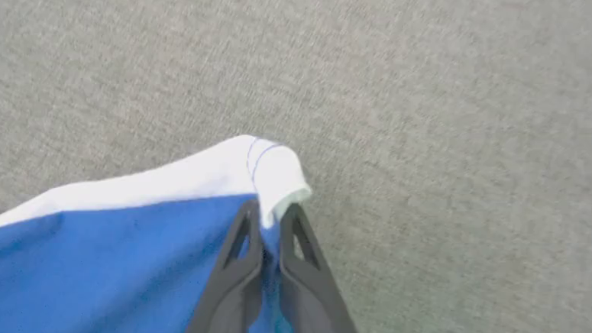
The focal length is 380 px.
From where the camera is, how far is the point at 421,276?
0.141 meters

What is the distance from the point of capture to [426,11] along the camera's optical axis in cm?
17.2

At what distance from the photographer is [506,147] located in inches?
6.24

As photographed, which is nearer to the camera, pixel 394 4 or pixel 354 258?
pixel 354 258

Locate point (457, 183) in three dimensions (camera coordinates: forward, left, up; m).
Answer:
(0.152, -0.063, -0.007)

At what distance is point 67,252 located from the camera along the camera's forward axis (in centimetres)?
11.4

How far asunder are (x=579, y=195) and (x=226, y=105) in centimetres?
14.7

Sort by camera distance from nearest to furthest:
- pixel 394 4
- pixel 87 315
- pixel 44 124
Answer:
pixel 87 315 → pixel 44 124 → pixel 394 4

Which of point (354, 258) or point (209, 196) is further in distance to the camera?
point (354, 258)

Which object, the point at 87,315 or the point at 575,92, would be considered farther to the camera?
the point at 575,92

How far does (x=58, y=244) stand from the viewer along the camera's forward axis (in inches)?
4.54

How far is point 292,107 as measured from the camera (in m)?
0.151

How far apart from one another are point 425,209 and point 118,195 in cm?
11.1

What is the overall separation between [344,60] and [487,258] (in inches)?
3.76

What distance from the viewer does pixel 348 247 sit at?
140 mm

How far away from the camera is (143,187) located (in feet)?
0.389

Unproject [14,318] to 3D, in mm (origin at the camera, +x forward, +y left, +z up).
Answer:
(108, 86, -47)

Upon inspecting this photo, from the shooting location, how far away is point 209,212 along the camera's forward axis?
0.375 feet

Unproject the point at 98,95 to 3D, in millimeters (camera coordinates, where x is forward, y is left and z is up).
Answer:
(142, 77, 28)

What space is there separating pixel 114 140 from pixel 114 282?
0.180ft

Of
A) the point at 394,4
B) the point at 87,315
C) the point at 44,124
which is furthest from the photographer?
the point at 394,4

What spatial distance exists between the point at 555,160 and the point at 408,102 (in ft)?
0.214

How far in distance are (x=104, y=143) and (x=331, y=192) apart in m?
0.088
